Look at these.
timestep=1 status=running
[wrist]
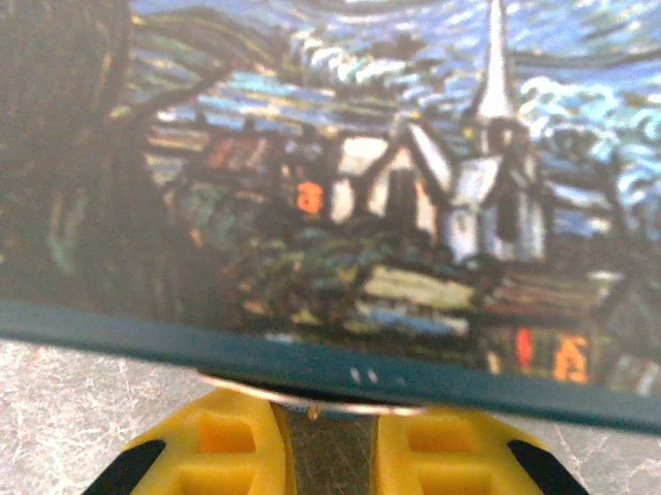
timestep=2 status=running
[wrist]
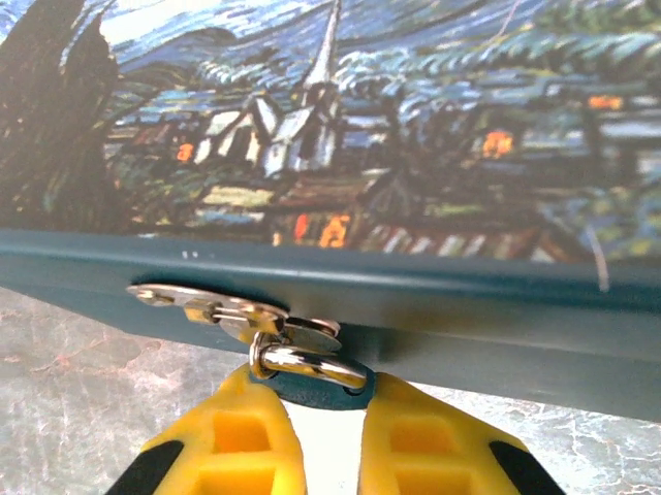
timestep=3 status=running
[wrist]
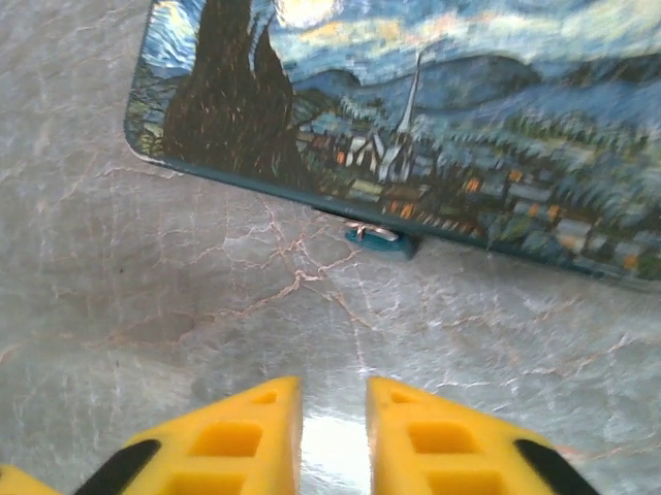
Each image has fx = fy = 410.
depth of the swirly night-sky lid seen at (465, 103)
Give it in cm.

10.1 centimetres

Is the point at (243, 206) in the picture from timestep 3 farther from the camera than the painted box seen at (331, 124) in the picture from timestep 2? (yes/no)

Yes

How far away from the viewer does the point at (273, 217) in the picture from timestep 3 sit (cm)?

20.3 centimetres

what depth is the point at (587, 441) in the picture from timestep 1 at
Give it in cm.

9.7 centimetres

